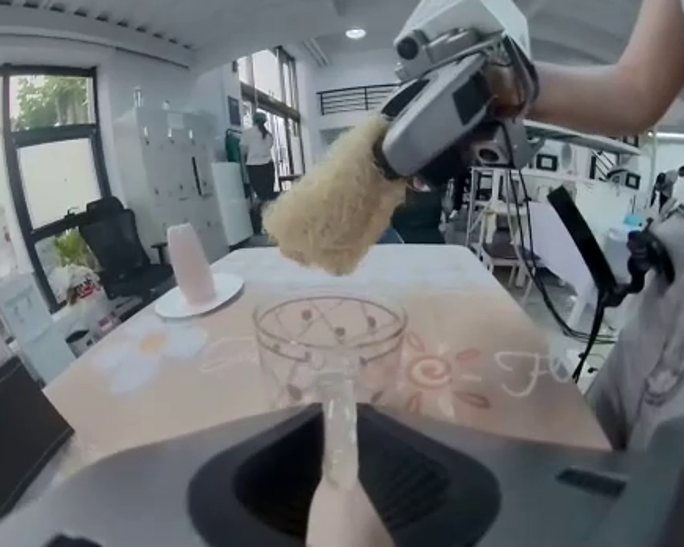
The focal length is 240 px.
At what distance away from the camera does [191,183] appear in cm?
206.4

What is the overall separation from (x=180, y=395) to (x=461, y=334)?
0.299 metres

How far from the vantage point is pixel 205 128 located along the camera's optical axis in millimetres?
2173

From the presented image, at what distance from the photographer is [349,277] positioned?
401mm

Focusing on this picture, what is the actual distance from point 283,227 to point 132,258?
2.397 metres

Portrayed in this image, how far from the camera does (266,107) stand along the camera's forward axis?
3.934 m

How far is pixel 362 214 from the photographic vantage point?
0.118 m

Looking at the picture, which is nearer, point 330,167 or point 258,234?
point 330,167

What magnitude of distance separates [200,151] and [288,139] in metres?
2.771

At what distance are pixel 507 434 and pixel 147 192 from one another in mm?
2488

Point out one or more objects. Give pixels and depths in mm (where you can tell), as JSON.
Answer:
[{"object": "bowl", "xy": [329, 338]}, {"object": "sponge", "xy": [329, 214], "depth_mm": 113}]

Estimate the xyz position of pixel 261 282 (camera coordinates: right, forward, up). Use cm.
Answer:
(-14.5, 41.4, -1.5)

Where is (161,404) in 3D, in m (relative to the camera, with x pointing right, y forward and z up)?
(-0.171, 0.171, -0.122)

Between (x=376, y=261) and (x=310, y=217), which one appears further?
(x=376, y=261)

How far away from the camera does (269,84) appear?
391.6 centimetres

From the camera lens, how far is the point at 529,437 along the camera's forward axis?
0.124 m

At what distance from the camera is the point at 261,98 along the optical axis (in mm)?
3738

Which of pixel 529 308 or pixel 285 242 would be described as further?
pixel 529 308
